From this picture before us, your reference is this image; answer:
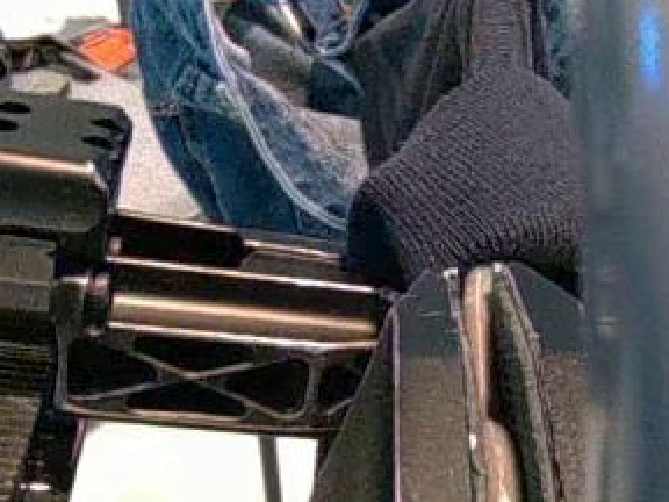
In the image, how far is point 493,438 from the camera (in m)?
0.073

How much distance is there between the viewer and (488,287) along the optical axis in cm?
9.1

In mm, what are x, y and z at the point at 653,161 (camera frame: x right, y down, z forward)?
(20, -6, 58)

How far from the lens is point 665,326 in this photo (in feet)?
0.195

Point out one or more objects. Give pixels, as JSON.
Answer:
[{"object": "hook", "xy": [626, 89]}]

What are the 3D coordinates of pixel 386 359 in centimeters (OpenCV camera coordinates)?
(0.4, 0.9, 8.2)

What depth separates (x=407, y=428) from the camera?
0.241ft

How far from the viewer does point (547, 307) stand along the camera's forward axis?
0.284 feet

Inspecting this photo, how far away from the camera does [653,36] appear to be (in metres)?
0.057

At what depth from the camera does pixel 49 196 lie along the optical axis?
13.1 centimetres

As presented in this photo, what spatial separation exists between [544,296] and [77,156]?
73mm

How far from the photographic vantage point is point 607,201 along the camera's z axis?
0.060m
